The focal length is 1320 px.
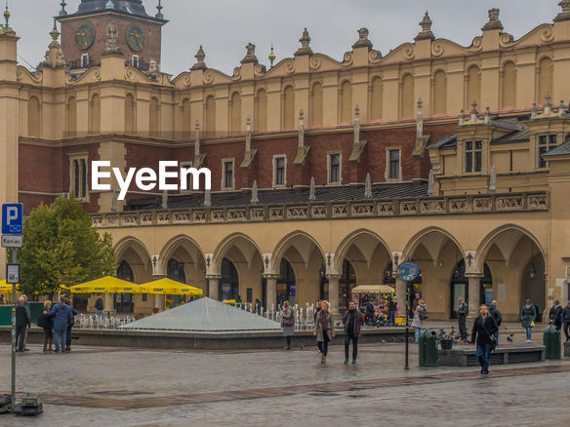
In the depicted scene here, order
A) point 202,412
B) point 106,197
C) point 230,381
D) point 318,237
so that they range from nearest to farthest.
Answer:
point 202,412 → point 230,381 → point 318,237 → point 106,197

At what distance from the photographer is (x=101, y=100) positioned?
3039 inches

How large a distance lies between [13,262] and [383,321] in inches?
1299

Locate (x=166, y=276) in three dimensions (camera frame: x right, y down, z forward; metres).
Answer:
(-6.35, 3.37, 70.61)

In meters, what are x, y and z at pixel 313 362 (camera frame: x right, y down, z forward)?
(0.72, 3.72, 33.19)

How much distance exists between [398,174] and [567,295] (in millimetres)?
17372

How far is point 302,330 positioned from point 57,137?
39.2 metres

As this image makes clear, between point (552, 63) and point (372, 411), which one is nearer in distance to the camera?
point (372, 411)

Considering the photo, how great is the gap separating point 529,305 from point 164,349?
1258 centimetres

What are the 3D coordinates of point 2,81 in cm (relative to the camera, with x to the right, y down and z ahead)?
(-1624, -760, 7528)

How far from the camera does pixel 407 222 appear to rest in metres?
59.3

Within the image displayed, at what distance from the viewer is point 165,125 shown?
79.6 m

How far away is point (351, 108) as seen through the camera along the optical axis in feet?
235

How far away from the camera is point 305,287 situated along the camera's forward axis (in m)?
67.4

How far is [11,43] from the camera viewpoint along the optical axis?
2991 inches

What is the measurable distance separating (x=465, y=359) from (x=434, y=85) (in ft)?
124

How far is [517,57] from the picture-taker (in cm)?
6463

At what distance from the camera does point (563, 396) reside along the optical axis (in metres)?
24.1

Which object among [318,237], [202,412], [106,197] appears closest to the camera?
[202,412]

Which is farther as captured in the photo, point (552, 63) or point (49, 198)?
point (49, 198)

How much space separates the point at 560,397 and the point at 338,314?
38143 millimetres

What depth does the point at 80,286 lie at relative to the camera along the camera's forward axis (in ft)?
182

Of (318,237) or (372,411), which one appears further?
(318,237)
